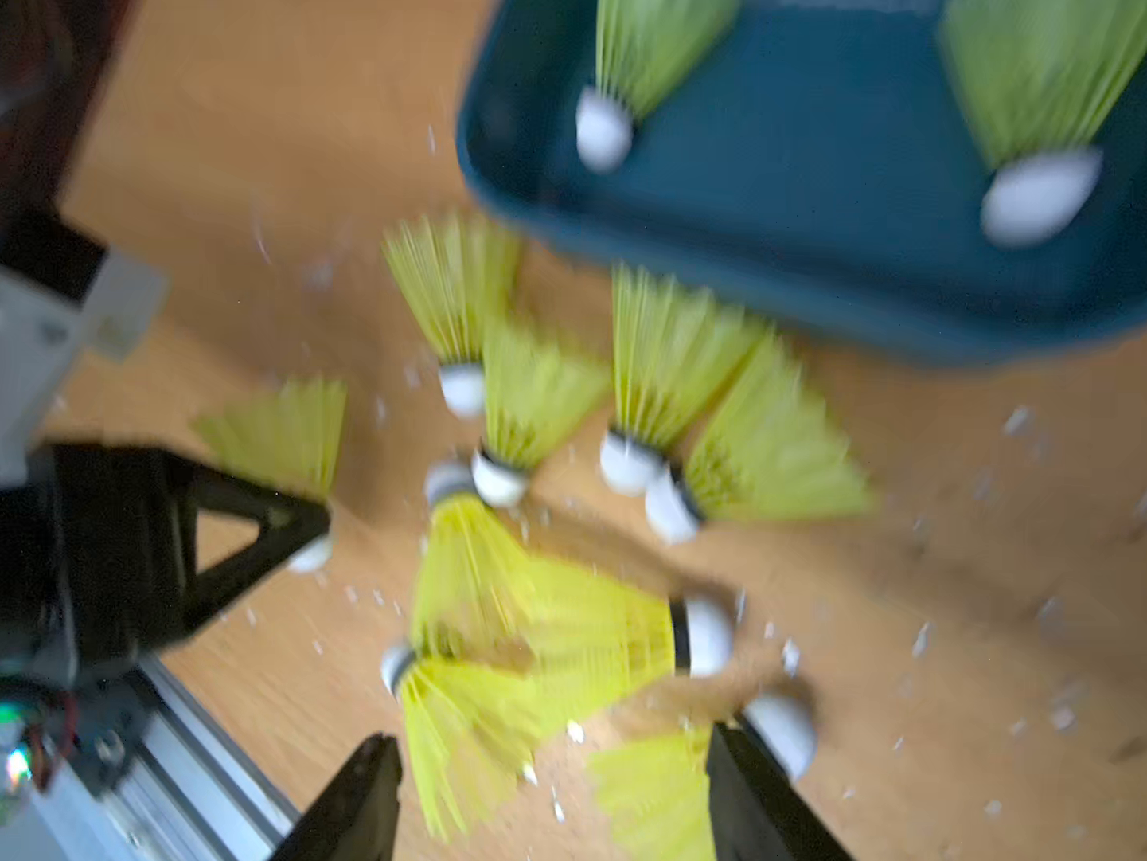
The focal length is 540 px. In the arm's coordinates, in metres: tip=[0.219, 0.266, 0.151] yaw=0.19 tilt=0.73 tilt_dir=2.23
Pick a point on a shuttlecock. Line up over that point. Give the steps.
Shuttlecock: pixel (1047, 48)
Where the gripper would land: (655, 655)
Error right in the image ~ 0.133 m
Error up in the image ~ 0.185 m
Image right, in the arm's axes = (cos(yaw), sin(yaw)) = (cos(0.19), sin(0.19)) = (0.982, 0.189)
Image up, in the arm's axes = (-sin(yaw), cos(yaw)) = (-0.189, 0.982)
Move = error right * image right + error up * image up = 0.133 * (0.982, 0.189) + 0.185 * (-0.189, 0.982) = (0.096, 0.207) m
New position = tip + move = (0.219, 0.266) + (0.096, 0.207) = (0.315, 0.473) m
Length of the move = sqrt(0.096**2 + 0.207**2) = 0.228 m
Lined up already (within 0.02 m)? 0.228 >= 0.02, so no
